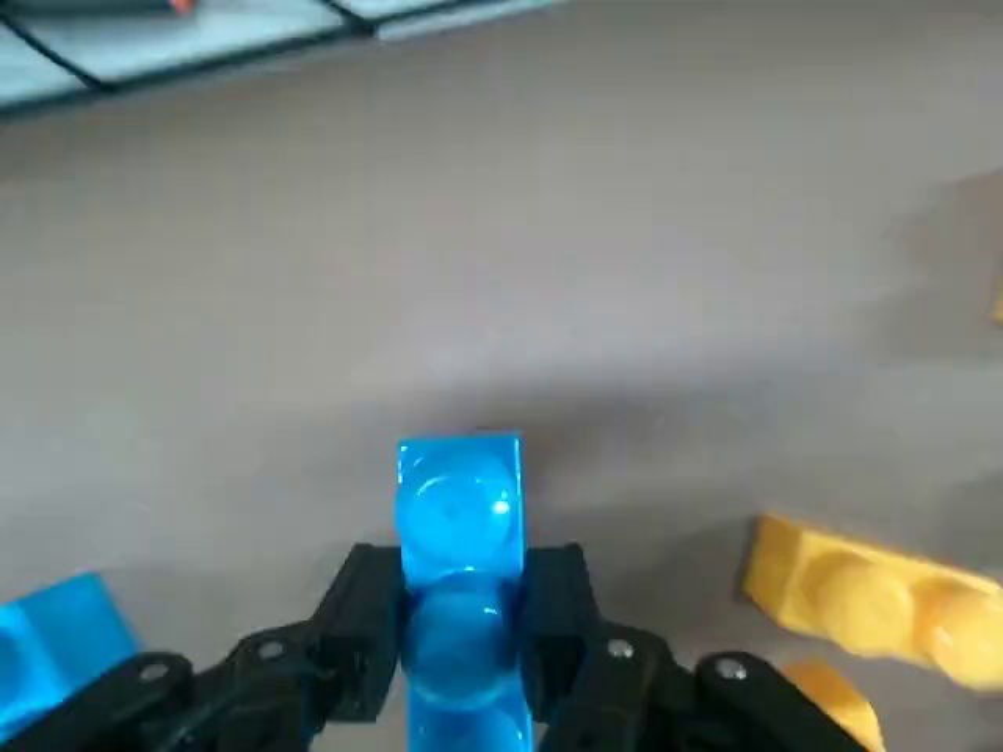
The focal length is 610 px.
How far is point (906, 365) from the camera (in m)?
0.226
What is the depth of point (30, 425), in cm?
24.8
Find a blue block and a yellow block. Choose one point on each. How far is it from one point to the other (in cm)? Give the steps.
Blue block: at (461, 531), depth: about 12.3 cm
Yellow block: at (879, 602), depth: about 17.1 cm
Difference in the image plane: about 12.0 cm
Depth difference = 17.1 - 12.3 = 4.8 cm
Straight-line distance = sqrt(difference in the image plane^2 + depth difference^2) = sqrt(12.0^2 + 4.8^2) = 12.9 cm
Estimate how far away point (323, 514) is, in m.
0.238
